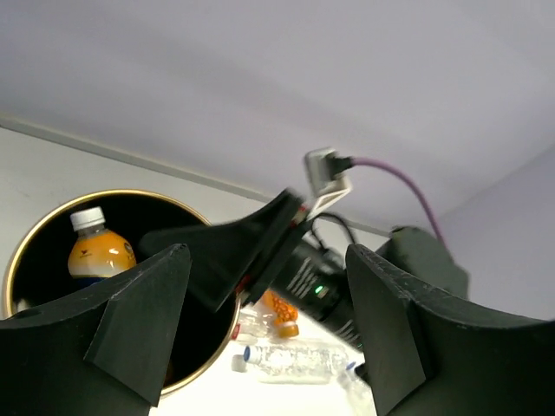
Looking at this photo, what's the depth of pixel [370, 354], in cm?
11.3 cm

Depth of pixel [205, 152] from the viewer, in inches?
29.7 in

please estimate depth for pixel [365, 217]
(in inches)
40.1 in

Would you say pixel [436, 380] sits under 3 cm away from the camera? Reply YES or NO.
NO

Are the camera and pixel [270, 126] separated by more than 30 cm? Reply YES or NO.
YES

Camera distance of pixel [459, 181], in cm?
90.8 cm

